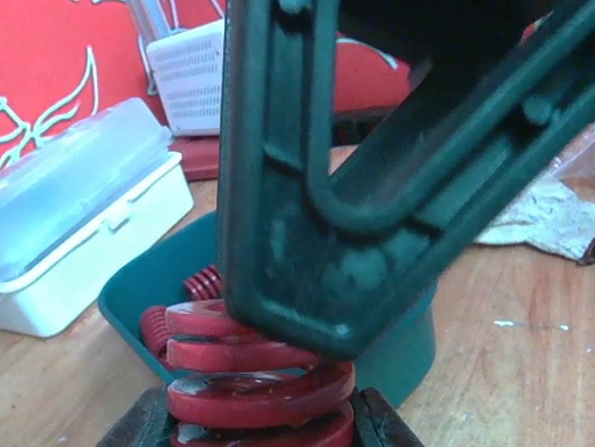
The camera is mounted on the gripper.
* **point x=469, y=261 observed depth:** 39.8 centimetres.
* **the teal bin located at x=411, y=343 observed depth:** 28.1 centimetres.
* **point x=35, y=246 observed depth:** 45.9 centimetres.
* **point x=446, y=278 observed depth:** 38.8 centimetres.
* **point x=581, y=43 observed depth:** 5.3 centimetres.
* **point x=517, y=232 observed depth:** 39.7 centimetres.
